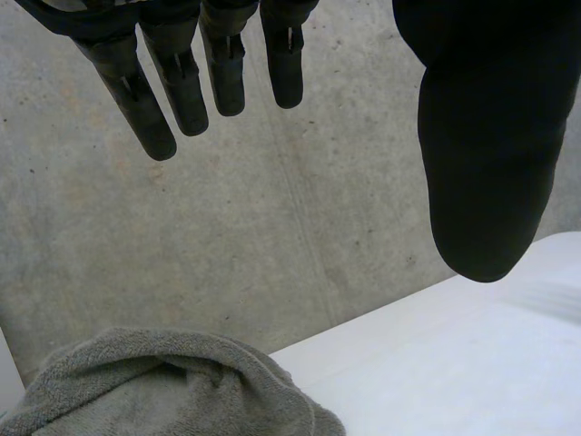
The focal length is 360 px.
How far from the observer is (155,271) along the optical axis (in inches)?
26.27

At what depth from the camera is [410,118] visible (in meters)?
0.800

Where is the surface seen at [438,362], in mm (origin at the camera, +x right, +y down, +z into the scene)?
(211, 203, 506)

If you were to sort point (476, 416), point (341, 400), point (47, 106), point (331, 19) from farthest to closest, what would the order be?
1. point (331, 19)
2. point (47, 106)
3. point (341, 400)
4. point (476, 416)

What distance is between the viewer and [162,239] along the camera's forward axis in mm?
670

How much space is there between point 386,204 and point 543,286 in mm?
326

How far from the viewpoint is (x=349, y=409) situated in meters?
0.468

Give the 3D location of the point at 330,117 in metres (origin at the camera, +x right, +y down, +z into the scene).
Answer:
(0.083, -0.218, 0.752)

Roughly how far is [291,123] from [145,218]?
34.2cm

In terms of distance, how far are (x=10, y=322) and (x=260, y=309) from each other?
1.428 feet

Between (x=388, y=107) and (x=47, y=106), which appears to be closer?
(x=47, y=106)

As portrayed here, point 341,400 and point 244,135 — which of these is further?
point 244,135

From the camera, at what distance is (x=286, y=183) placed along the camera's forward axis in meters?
0.729

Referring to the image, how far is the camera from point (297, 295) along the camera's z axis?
73.8 cm

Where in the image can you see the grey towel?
(163, 386)

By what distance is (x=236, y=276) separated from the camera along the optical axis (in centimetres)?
70.5

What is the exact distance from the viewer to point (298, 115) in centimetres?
73.4

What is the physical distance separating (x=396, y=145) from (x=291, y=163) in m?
0.245
